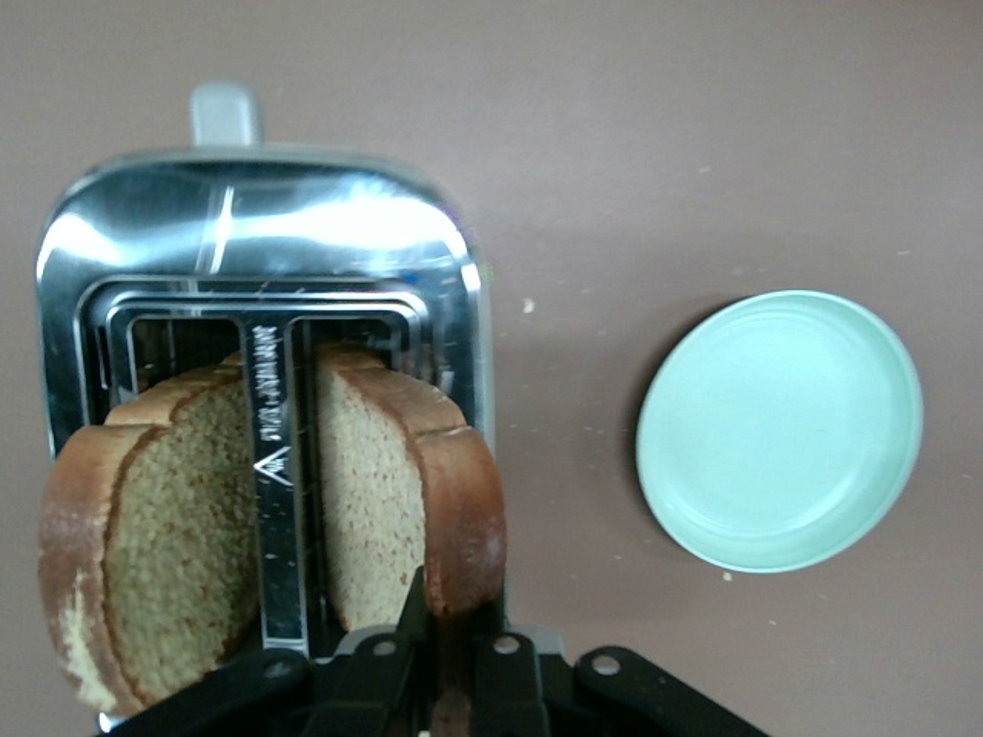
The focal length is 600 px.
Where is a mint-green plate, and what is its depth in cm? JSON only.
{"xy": [779, 426], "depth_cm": 41.9}
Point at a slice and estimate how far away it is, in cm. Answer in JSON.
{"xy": [148, 521], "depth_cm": 18.1}
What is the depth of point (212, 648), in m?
0.219
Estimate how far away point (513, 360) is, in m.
0.399
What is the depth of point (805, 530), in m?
0.429
